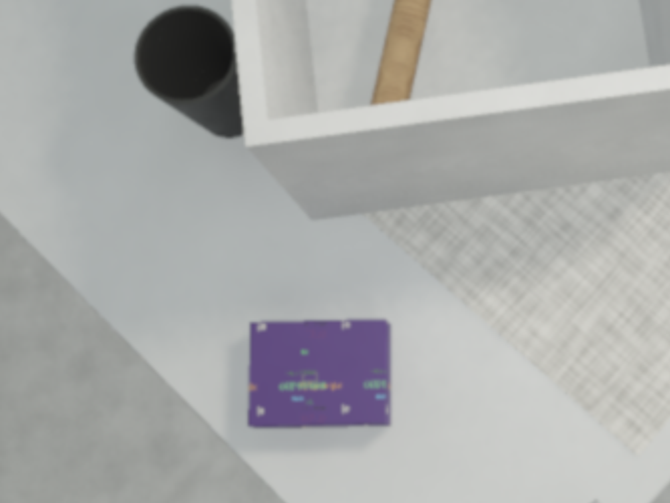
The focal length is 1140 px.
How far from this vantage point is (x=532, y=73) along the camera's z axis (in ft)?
2.609

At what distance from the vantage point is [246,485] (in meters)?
1.424

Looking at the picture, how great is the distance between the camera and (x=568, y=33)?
79.7 centimetres

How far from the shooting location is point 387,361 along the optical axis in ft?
2.481

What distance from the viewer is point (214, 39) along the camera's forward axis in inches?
30.70

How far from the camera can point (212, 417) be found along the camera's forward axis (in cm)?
79.1

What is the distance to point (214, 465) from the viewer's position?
1437 millimetres

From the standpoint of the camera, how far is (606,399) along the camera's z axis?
2.431ft

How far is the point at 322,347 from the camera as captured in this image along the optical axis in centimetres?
75.9

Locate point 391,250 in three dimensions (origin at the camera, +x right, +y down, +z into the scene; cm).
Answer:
(3.9, -0.1, 79.2)
